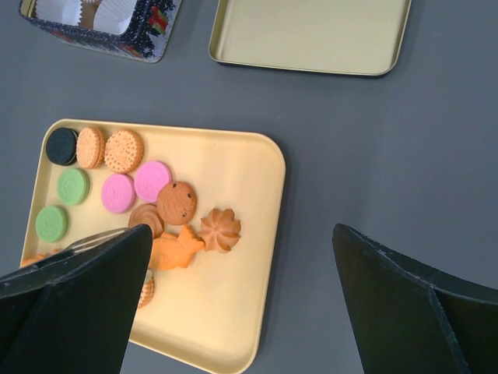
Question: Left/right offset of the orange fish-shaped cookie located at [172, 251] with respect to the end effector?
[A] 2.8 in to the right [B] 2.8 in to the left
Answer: [B]

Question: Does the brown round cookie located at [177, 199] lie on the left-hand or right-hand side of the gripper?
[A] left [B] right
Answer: [A]

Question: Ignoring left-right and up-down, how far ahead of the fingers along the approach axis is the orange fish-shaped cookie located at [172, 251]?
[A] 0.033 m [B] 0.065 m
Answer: [B]

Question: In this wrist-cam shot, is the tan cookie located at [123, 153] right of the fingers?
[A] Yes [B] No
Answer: [B]

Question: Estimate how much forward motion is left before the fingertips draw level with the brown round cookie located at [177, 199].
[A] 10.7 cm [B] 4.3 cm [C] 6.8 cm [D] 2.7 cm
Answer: [A]

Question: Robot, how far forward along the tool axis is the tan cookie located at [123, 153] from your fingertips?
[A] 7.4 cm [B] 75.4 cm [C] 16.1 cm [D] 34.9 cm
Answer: [C]

